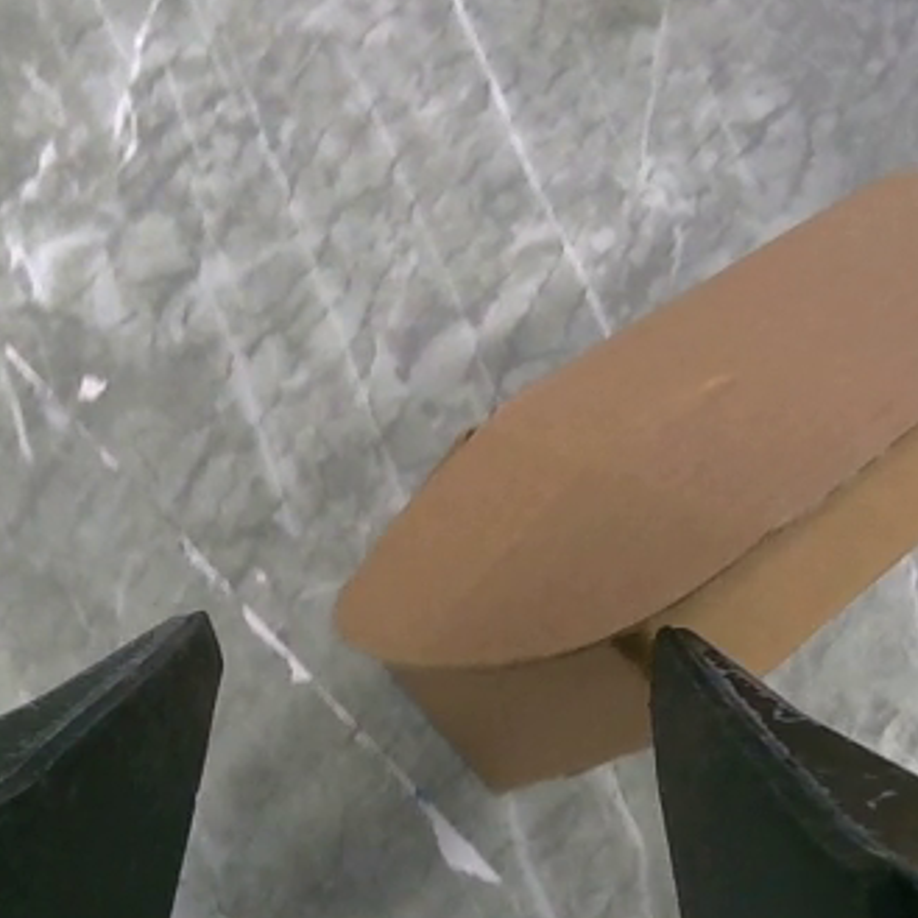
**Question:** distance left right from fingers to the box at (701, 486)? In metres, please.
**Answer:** right: 0.036 metres

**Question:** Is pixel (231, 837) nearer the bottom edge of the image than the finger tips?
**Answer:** yes

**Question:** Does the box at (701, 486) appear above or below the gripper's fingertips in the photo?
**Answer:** above

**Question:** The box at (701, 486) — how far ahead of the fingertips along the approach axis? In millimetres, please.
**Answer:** 16 millimetres

